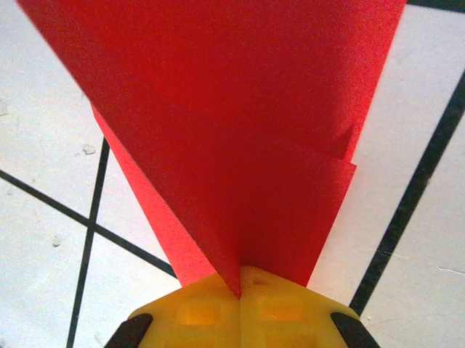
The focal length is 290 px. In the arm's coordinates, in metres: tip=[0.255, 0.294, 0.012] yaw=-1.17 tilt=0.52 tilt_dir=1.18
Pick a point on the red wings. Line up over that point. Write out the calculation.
Red wings: at (232, 109)
Spot straight below the gripper: (241, 279)
Offset right in the image ≈ 0.001 m
Offset up in the image ≈ 0.055 m
Image right, in the arm's axes = (cos(yaw), sin(yaw)) = (cos(-1.17), sin(-1.17)) = (0.390, -0.921)
Image up, in the arm's axes = (-sin(yaw), cos(yaw)) = (0.921, 0.390)
Move = offset right · image right + offset up · image up = 0.001 · (0.390, -0.921) + 0.055 · (0.921, 0.390) = (0.051, 0.021) m
Goal = tip + move = (0.255, 0.294) + (0.051, 0.021) = (0.306, 0.315) m
Length of the move = √(0.051² + 0.021²) = 0.055 m
Lined up before moving (within 0.02 m)? 0.055 ≥ 0.02, so no
